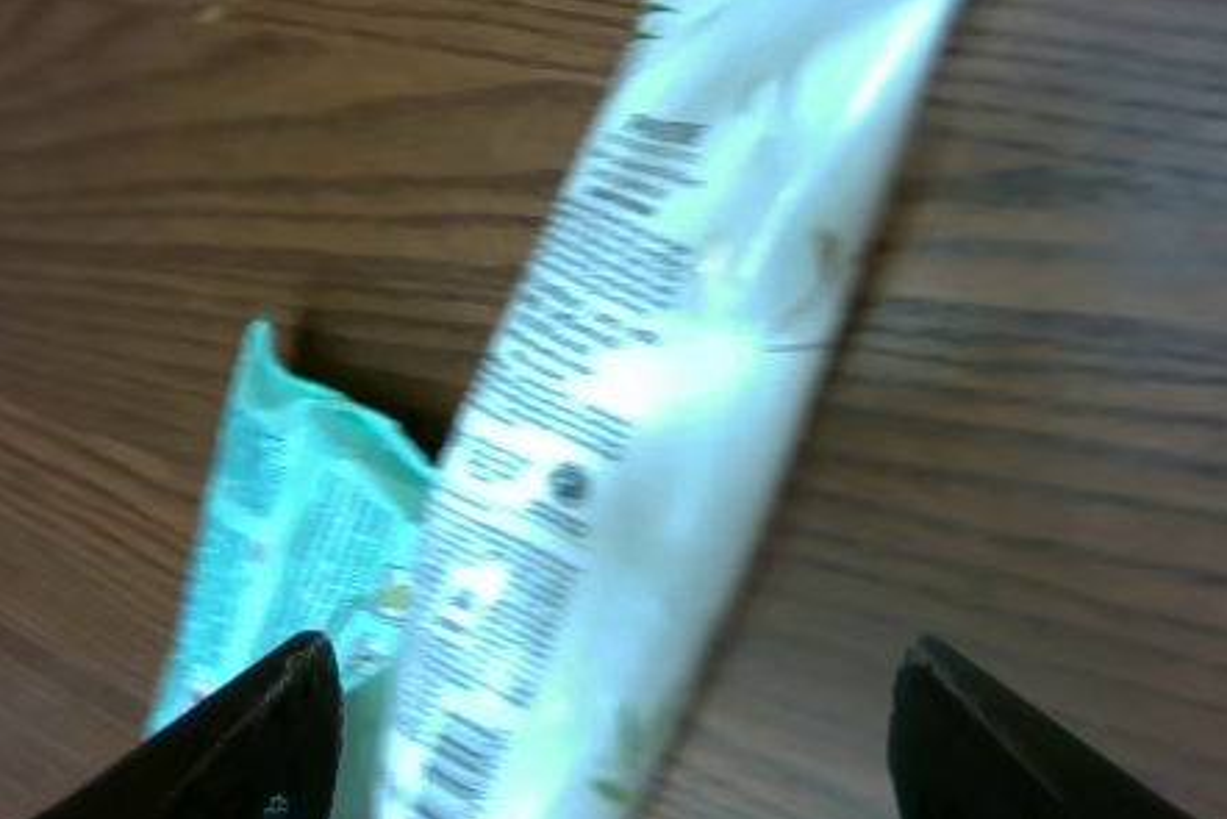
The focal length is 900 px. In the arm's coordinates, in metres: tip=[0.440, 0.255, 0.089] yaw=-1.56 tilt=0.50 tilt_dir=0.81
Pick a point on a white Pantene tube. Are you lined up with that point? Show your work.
White Pantene tube: pixel (634, 409)
Going straight down, the gripper lands at: (745, 530)
Gap right in the image ≈ -0.017 m
Gap up in the image ≈ 0.021 m
Image right, in the arm's axes = (cos(yaw), sin(yaw)) = (cos(-1.56), sin(-1.56)) = (0.011, -1.000)
Image up, in the arm's axes = (-sin(yaw), cos(yaw)) = (1.000, 0.011)
Move = gap right × image right + gap up × image up = -0.017 × (0.011, -1.000) + 0.021 × (1.000, 0.011) = (0.021, 0.017) m
New position = tip + move = (0.440, 0.255) + (0.021, 0.017) = (0.461, 0.272) m
Distance to move = √(0.021² + 0.017²) = 0.027 m
Lined up (within 0.02 m)? 0.027 ≥ 0.02, so no
